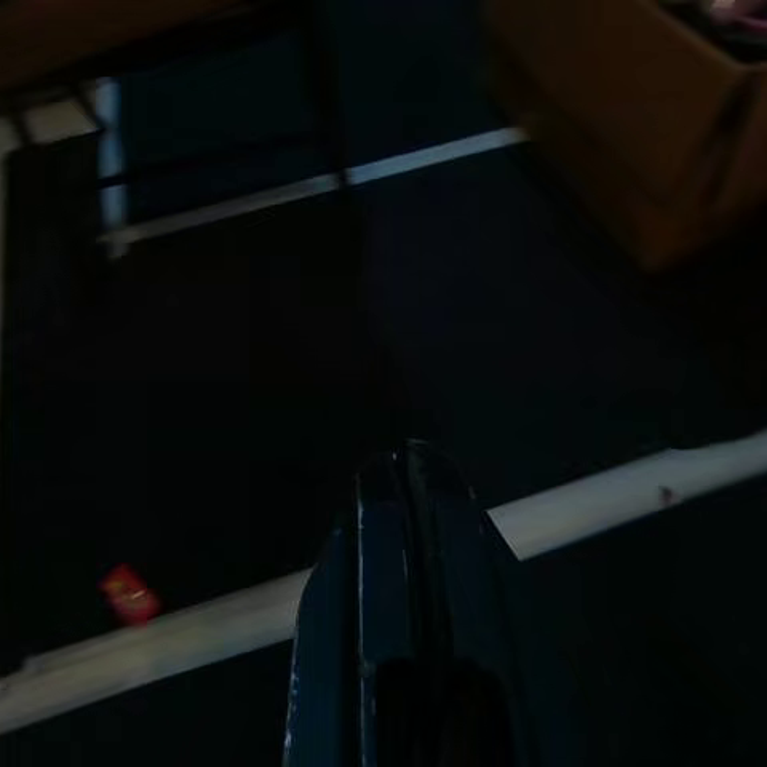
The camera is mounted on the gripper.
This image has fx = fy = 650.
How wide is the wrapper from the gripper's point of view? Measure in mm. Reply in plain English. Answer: The estimated width of the wrapper is 46 mm.
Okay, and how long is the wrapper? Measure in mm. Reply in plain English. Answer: The longest side of the wrapper is approximately 73 mm.
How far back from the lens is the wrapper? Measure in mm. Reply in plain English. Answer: The wrapper is at a depth of 747 mm.
